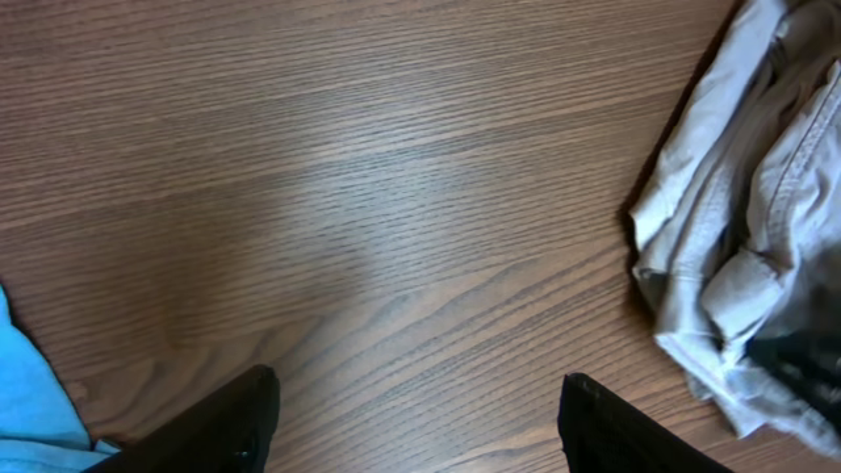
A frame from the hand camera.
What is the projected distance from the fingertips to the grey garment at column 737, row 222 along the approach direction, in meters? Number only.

0.214

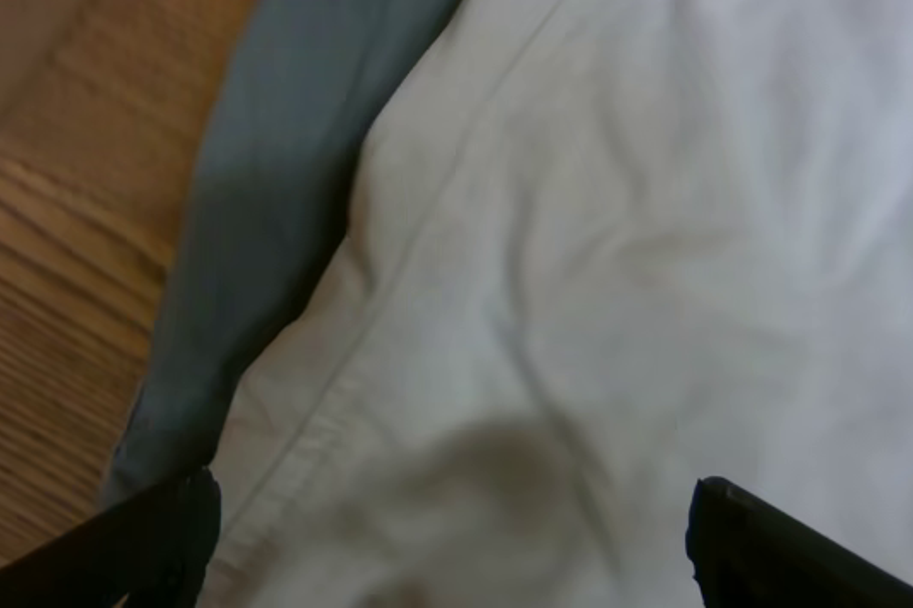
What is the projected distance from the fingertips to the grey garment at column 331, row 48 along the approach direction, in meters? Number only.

0.094

